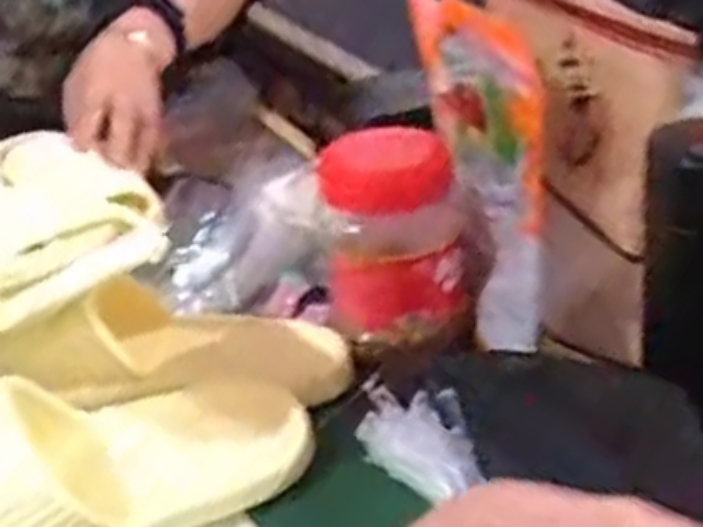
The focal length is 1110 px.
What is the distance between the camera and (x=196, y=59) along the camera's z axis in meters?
1.147

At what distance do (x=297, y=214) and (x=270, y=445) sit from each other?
0.646ft

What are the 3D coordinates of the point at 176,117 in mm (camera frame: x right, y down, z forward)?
(-181, -151, 1175)

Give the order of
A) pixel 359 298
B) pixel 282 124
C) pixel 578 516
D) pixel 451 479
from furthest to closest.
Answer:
1. pixel 282 124
2. pixel 359 298
3. pixel 451 479
4. pixel 578 516

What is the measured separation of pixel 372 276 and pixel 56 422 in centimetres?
22.1

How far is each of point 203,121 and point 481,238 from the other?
0.533m

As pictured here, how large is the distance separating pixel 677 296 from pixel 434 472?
0.517 feet

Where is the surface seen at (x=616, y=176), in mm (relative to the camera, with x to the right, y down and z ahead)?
(144, -47, 595)

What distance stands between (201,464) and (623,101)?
297 mm

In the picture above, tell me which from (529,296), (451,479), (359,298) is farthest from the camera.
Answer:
(359,298)

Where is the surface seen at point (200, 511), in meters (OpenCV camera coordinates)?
(-0.080, 0.131, 0.587)

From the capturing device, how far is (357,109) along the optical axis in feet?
3.261

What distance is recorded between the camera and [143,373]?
0.655 meters

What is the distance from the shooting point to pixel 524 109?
0.574 m

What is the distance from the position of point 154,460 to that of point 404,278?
0.198 meters

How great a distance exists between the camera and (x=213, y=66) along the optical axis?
3.683ft

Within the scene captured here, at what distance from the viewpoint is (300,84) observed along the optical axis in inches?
41.12

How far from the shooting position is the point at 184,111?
1164 mm

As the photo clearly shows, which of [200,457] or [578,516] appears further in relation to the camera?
[200,457]

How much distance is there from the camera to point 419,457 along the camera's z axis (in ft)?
1.917

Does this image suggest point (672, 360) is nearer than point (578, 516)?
No

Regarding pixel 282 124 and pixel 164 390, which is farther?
pixel 282 124

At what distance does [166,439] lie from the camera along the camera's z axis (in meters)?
0.623
